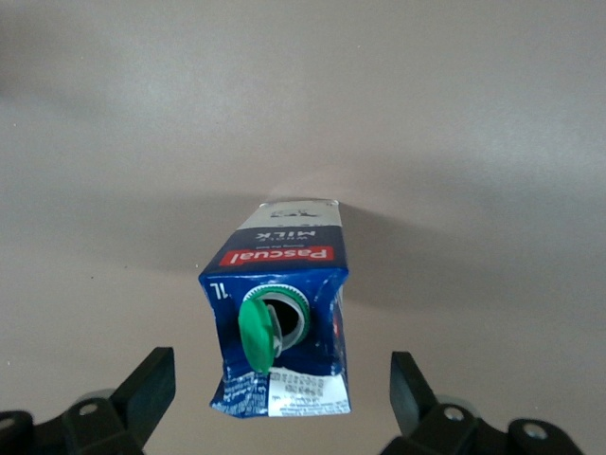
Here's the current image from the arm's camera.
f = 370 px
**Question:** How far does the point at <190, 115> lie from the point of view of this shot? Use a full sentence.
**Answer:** The point at <190, 115> appears at a camera distance of 33.2 cm.

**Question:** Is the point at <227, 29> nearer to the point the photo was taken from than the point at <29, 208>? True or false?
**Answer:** true

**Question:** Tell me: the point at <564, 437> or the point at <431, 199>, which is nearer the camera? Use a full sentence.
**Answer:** Comparing the point at <564, 437> with the point at <431, 199>, the nearer to the camera is the point at <564, 437>.

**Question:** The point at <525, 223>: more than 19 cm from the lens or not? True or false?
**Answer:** true

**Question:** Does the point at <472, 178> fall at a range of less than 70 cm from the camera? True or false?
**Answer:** true

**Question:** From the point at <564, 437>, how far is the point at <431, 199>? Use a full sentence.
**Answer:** The distance from the point at <564, 437> to the point at <431, 199> is 26.8 cm.

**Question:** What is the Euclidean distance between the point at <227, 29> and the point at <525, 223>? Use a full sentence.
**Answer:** The distance of the point at <227, 29> from the point at <525, 223> is about 32.3 cm.

